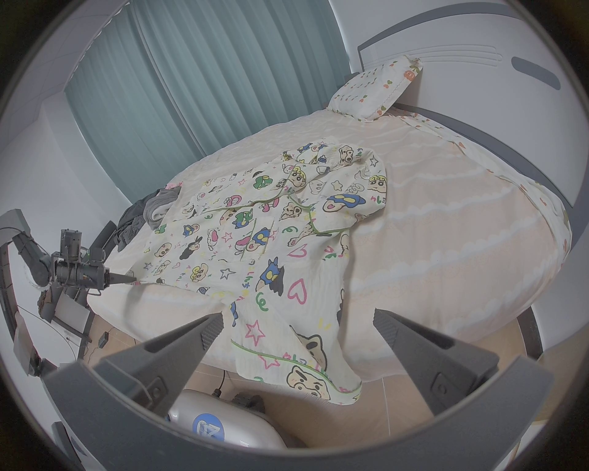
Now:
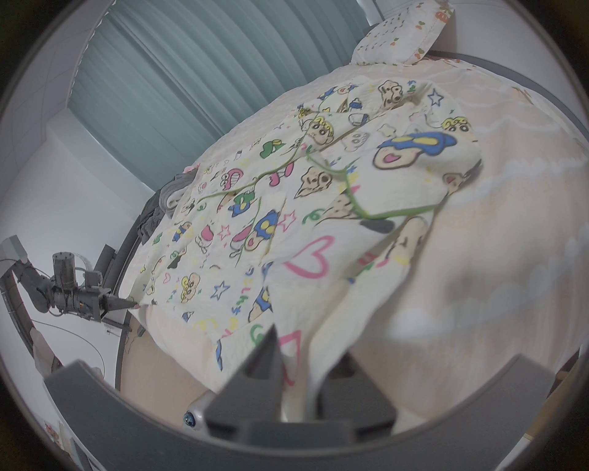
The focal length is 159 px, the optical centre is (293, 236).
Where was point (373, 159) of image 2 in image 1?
[323, 206]
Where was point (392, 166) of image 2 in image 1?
[330, 210]
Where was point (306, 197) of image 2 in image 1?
[285, 219]
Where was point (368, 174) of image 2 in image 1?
[320, 213]
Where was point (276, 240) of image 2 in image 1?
[269, 245]
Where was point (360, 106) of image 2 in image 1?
[325, 160]
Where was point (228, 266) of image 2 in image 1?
[233, 260]
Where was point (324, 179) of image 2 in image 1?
[297, 211]
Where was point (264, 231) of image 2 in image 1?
[260, 240]
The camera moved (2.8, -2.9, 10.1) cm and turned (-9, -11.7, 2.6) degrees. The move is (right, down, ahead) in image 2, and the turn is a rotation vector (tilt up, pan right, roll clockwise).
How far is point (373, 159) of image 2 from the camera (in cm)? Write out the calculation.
In image 1: (323, 206)
Lens distortion: too large to triangulate
Depth ≈ 8.8 cm
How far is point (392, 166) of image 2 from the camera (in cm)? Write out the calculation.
In image 1: (330, 210)
Lens distortion: too large to triangulate
Depth ≈ 7.8 cm
